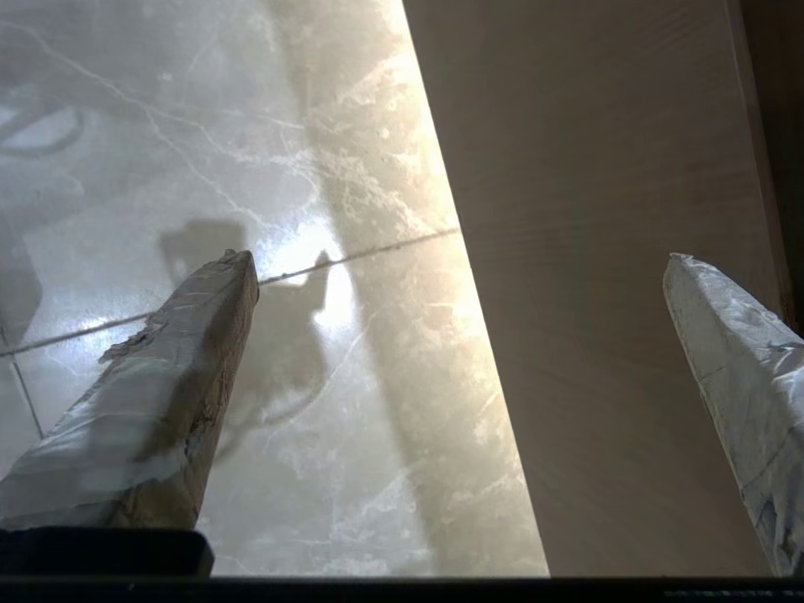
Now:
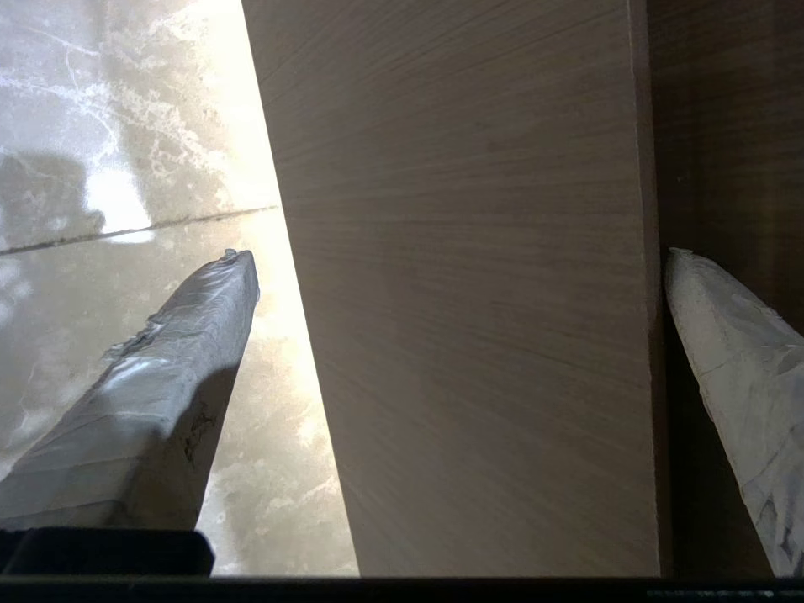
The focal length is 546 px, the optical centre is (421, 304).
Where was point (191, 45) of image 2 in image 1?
[369, 108]
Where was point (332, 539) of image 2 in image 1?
[509, 533]
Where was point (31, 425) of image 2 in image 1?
[267, 423]
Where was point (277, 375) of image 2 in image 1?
[454, 381]
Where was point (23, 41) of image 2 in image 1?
[252, 126]
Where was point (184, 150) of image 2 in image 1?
[368, 193]
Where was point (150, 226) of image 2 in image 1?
[345, 258]
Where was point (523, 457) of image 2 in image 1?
[687, 401]
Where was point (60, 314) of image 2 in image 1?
[284, 333]
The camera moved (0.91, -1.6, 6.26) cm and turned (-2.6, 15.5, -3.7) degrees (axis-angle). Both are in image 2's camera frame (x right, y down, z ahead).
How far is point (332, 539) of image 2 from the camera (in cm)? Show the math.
Same point in image 1: (509, 533)
Lens distortion: small
Corrected for the turn = (509, 533) rotated by (2.6, -15.5, 3.7) degrees = (346, 504)
Disparity in y = 504 - 539 = -35 px
Pixels from centre = 504 - 304 = 200 px
Depth = (focal length * move down - pixels from centre * move ahead) / disparity = (546 * (-1.6) - 200 * 6.26) / (-35) = (-873.6 - 1252) / (-35) = -2125.6 / (-35) = 60.7 cm
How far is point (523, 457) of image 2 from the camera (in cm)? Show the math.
Same point in image 1: (687, 401)
Lens distortion: small
Corrected for the turn = (687, 401) rotated by (2.6, -15.5, 3.7) degrees = (516, 379)
Disparity in y = 379 - 457 = -78 px
Pixels from centre = 379 - 304 = 75 px
Depth = (focal length * move down - pixels from centre * move ahead) / disparity = (546 * (-1.6) - 75 * 6.26) / (-78) = (-873.6 - 469.5) / (-78) = -1343.1 / (-78) = 17.2 cm
